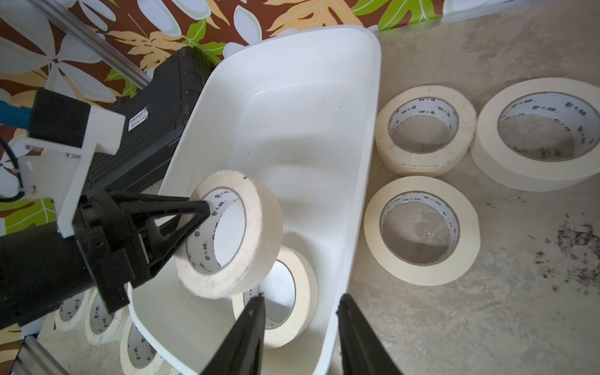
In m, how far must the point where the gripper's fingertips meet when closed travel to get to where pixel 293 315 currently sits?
0.189

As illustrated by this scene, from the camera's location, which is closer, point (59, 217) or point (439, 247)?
point (59, 217)

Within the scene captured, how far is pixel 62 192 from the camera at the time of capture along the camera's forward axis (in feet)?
0.492

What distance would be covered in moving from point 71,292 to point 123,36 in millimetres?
704

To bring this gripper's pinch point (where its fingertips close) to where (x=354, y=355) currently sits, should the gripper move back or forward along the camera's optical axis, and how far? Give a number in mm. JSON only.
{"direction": "back", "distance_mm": 27}

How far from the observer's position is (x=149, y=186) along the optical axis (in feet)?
1.696

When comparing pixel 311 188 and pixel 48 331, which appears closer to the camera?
pixel 311 188

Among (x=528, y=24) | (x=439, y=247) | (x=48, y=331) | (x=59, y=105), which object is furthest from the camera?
(x=48, y=331)

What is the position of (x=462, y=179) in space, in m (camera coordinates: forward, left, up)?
(0.272, -0.211, 0.009)

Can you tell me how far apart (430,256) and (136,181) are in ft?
1.937

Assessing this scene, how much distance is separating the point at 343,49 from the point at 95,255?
0.377 meters

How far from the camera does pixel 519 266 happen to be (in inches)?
8.85

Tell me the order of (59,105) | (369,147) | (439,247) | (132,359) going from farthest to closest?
(132,359) > (439,247) > (369,147) > (59,105)

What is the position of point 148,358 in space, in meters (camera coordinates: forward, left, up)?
(0.356, 0.254, -0.271)

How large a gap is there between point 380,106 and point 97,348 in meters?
0.693

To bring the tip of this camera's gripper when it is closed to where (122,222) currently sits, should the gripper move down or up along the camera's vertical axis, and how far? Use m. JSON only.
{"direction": "up", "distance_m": 0.025}

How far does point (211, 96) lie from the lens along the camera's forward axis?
1.351ft

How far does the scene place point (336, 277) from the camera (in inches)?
11.23

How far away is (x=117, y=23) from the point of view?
0.548m

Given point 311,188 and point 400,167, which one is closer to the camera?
point 400,167

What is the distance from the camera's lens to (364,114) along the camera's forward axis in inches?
13.72

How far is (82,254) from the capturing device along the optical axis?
14.1 cm

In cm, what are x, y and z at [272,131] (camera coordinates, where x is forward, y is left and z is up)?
(41.9, 5.2, 10.3)

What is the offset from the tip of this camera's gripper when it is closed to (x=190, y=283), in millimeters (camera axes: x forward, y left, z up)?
(106, 104, -35)

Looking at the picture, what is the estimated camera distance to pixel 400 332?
0.808ft

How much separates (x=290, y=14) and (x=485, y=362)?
0.584 meters

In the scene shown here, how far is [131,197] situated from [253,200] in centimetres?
11.8
